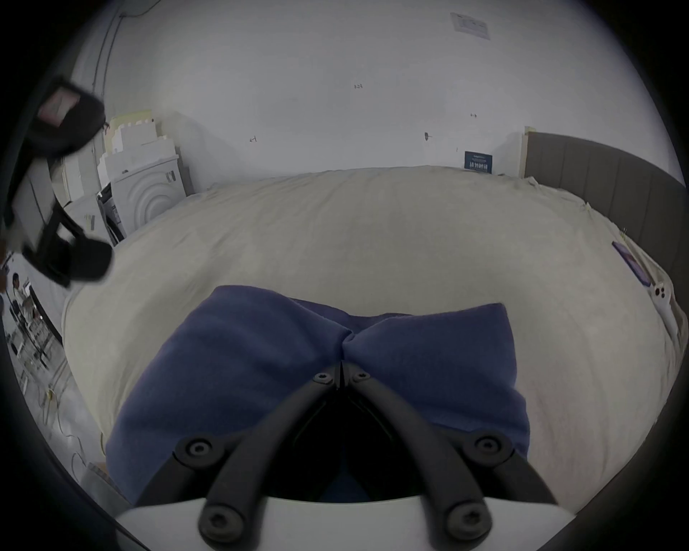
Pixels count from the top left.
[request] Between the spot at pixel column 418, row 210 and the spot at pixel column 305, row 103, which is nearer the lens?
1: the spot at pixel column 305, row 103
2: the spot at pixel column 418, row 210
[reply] 2
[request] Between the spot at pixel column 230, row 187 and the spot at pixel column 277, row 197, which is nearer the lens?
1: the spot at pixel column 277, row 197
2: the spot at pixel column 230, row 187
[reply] 1
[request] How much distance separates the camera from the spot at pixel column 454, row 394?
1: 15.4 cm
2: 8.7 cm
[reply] 2
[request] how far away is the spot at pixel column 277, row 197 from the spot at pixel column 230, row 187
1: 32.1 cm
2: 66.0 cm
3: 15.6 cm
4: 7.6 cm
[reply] 2
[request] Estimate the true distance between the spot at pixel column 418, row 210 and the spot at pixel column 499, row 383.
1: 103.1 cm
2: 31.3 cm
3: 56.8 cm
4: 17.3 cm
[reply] 2
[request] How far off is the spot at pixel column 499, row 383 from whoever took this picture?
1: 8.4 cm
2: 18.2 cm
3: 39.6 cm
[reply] 1
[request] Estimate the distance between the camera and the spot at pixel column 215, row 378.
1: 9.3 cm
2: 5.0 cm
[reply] 1
